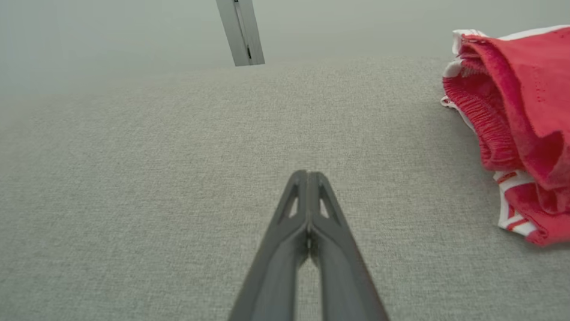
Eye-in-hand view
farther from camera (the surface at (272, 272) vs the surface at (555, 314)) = The surface at (555, 314).
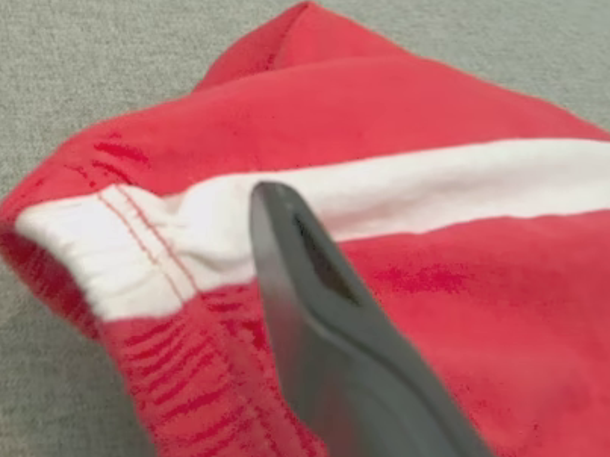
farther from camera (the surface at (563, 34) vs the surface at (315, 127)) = The surface at (563, 34).
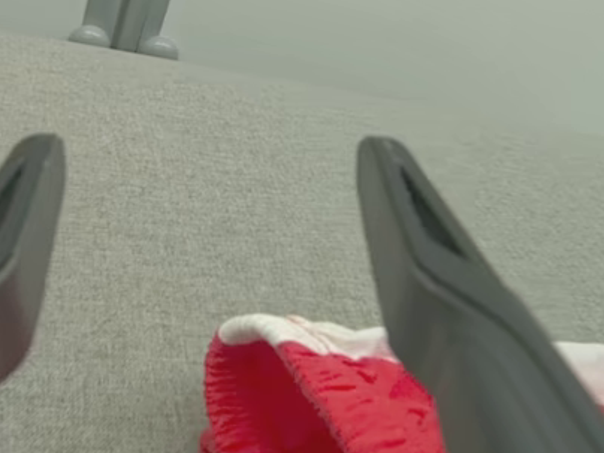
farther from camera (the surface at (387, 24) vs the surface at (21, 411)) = The surface at (387, 24).
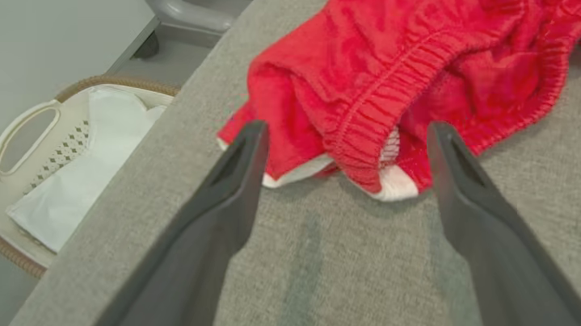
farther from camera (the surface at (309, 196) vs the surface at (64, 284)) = The surface at (64, 284).
